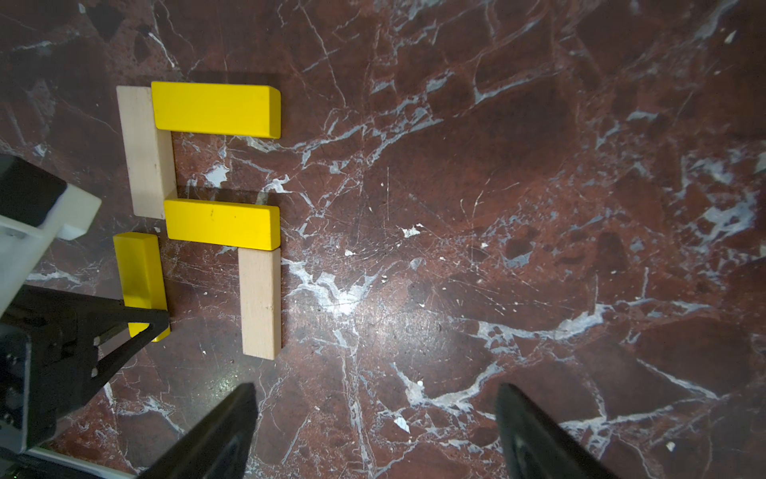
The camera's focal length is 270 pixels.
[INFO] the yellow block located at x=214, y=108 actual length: 94 mm
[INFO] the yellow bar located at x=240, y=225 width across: 31 mm
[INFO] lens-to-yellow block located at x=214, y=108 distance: 186 mm
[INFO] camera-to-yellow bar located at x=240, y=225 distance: 203 mm
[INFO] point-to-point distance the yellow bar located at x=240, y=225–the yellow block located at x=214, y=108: 77 mm
